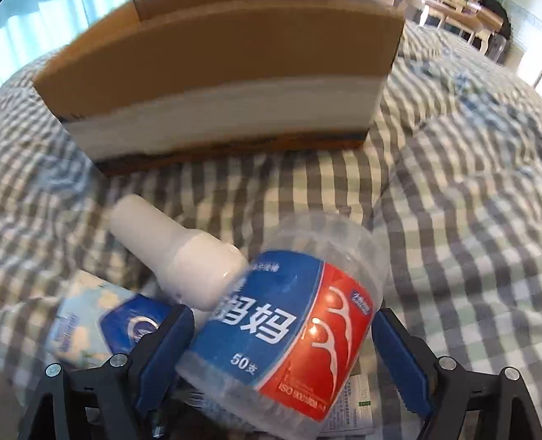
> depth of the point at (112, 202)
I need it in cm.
17.2
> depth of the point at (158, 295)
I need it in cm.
13.9
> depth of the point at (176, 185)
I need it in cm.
17.9
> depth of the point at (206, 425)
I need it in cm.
9.3
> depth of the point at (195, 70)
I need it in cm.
11.1
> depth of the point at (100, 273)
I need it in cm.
13.3
